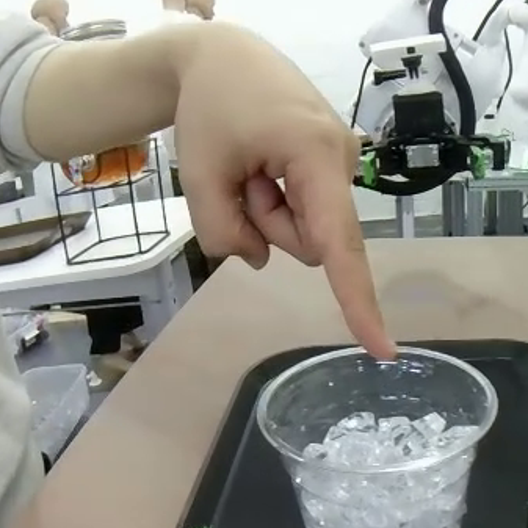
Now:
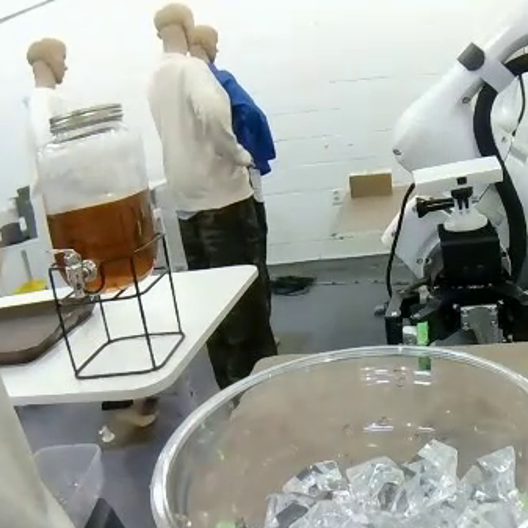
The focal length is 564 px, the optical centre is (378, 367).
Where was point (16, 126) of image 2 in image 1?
hidden
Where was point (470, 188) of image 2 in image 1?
[419, 57]
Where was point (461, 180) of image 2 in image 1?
[410, 50]
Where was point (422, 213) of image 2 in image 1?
[378, 82]
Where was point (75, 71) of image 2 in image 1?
hidden
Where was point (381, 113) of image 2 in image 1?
hidden
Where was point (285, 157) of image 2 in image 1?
hidden
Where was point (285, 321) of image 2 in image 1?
hidden
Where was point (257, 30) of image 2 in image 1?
out of view
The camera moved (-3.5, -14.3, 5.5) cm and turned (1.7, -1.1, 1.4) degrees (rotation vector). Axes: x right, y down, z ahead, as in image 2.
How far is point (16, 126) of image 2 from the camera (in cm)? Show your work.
Same point in image 1: hidden, so can't triangulate
Estimated depth ≈ 342.1 cm
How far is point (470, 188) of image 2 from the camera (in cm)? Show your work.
Same point in image 1: (419, 57)
Lens distortion: too large to triangulate
Estimated depth ≈ 47.0 cm
